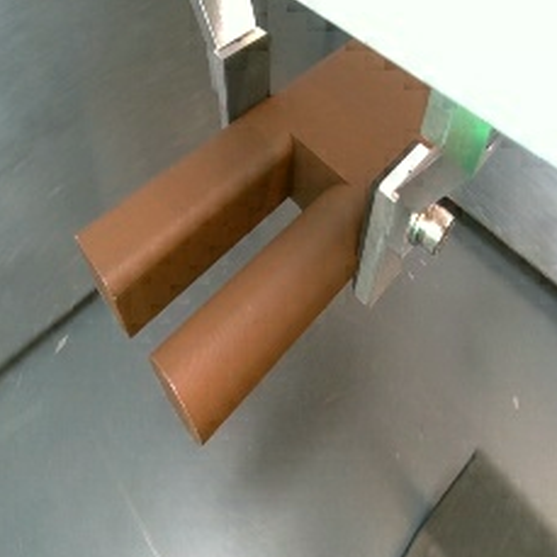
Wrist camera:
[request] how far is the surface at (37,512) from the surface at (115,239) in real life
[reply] 5.5 in
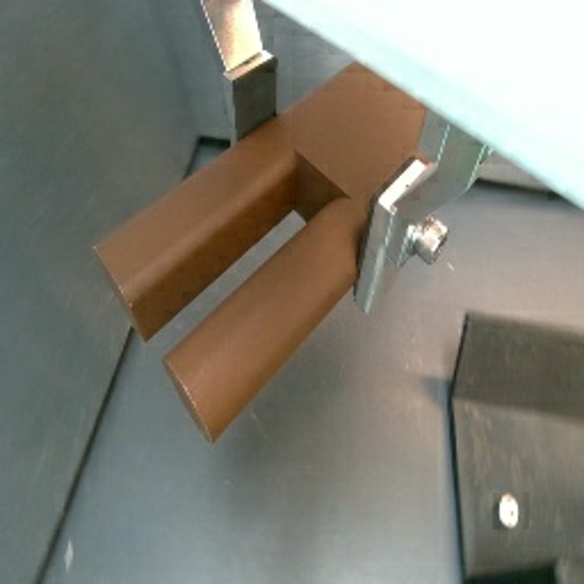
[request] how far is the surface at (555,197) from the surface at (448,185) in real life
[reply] 10.1 in
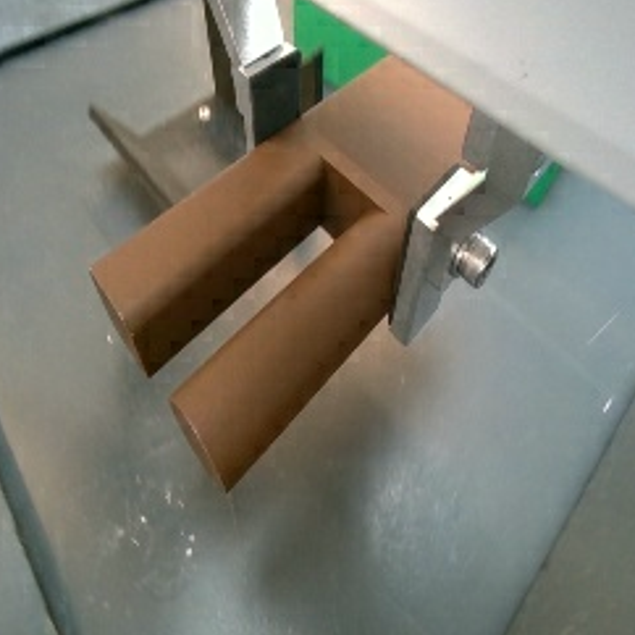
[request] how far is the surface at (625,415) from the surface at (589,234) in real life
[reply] 4.4 in
